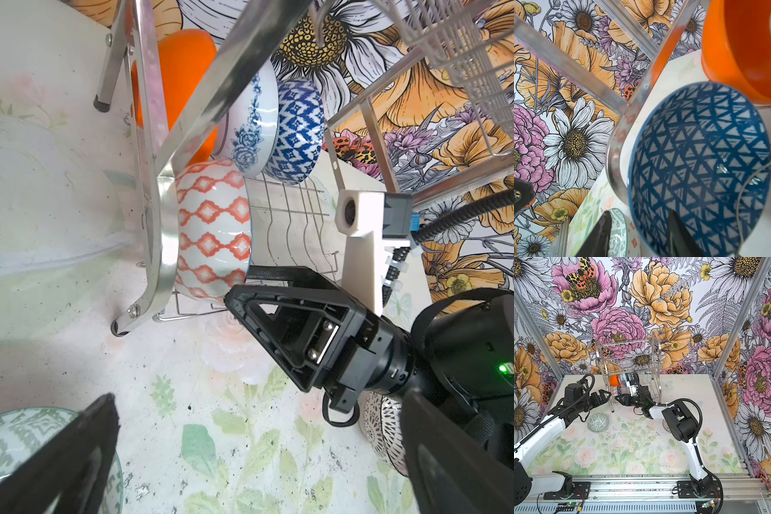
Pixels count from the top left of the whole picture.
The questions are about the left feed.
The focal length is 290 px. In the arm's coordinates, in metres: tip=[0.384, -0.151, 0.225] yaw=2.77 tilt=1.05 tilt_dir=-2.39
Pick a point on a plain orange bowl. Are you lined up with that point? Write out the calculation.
Plain orange bowl: at (180, 75)
Spot straight below the gripper: (109, 400)
Error right in the picture ≈ -0.020 m (measured in the arm's xy plane; from this camera angle, the point appears right of the landing spot)
Error up in the picture ≈ 0.217 m
Picture right, in the arm's axes = (cos(yaw), sin(yaw)) = (cos(2.77), sin(2.77)) = (-0.932, 0.363)
Picture up, in the arm's axes = (-sin(yaw), cos(yaw)) = (-0.363, -0.932)
Move = error right · picture right + error up · picture up = -0.020 · (-0.932, 0.363) + 0.217 · (-0.363, -0.932) = (-0.060, -0.210) m
New position = tip + move = (0.384, -0.151) + (-0.060, -0.210) = (0.324, -0.361) m
Distance to move = √((-0.060)² + (-0.210)²) = 0.218 m
Lined up (within 0.02 m)? 0.218 ≥ 0.02, so no
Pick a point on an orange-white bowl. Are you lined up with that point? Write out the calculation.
Orange-white bowl: at (211, 227)
Spot straight below the gripper: (109, 400)
Error right in the picture ≈ 0.013 m
Error up in the picture ≈ 0.099 m
Picture right, in the arm's axes = (cos(yaw), sin(yaw)) = (cos(2.77), sin(2.77)) = (-0.932, 0.363)
Picture up, in the arm's axes = (-sin(yaw), cos(yaw)) = (-0.363, -0.932)
Move = error right · picture right + error up · picture up = 0.013 · (-0.932, 0.363) + 0.099 · (-0.363, -0.932) = (-0.048, -0.088) m
New position = tip + move = (0.384, -0.151) + (-0.048, -0.088) = (0.336, -0.239) m
Distance to move = √((-0.048)² + (-0.088)²) = 0.100 m
Lined up (within 0.02 m)? 0.100 ≥ 0.02, so no
